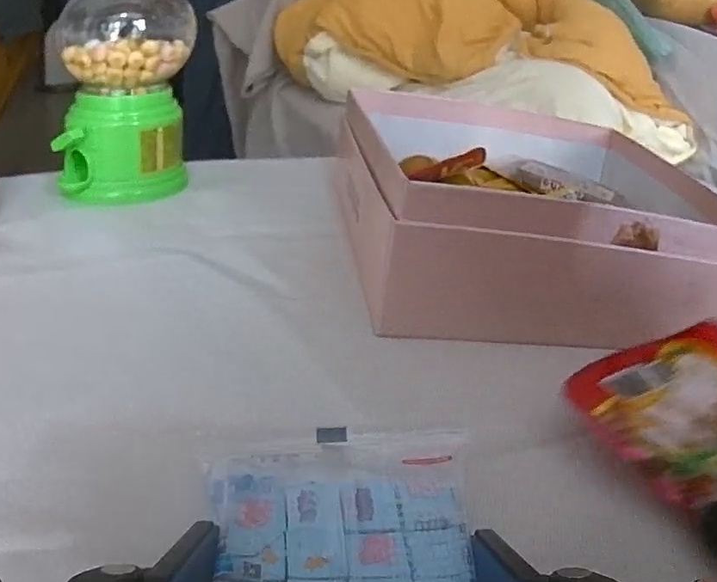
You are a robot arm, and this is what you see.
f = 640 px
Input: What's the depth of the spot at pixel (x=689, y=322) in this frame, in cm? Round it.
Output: approximately 28 centimetres
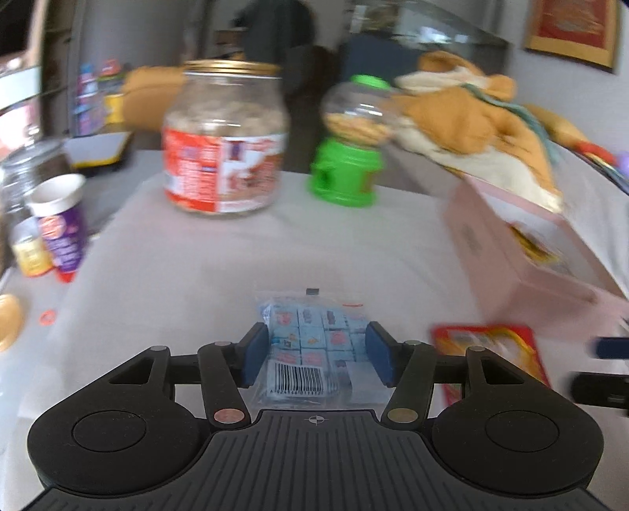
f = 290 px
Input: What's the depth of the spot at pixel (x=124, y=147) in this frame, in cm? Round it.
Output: approximately 60 centimetres
